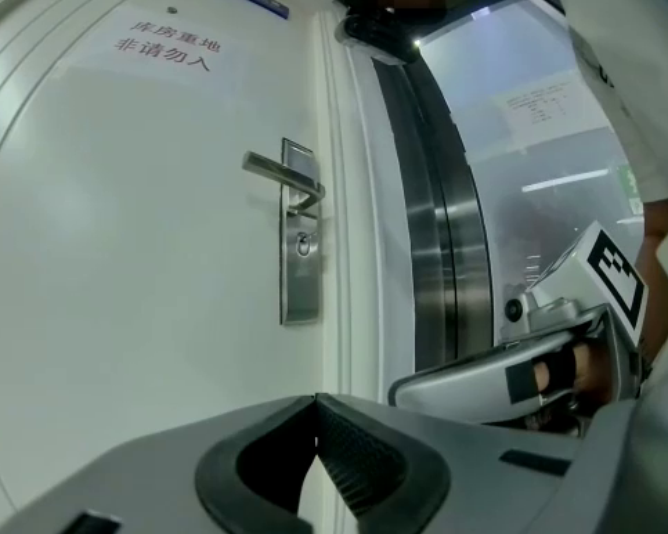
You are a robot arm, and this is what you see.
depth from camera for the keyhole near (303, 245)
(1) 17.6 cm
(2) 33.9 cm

(2) 33.9 cm

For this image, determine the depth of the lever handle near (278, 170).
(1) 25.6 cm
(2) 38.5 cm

(1) 25.6 cm

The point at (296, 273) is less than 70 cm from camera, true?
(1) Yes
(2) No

(1) Yes

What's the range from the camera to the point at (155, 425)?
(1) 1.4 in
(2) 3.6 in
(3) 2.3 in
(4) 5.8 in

(4) 5.8 in

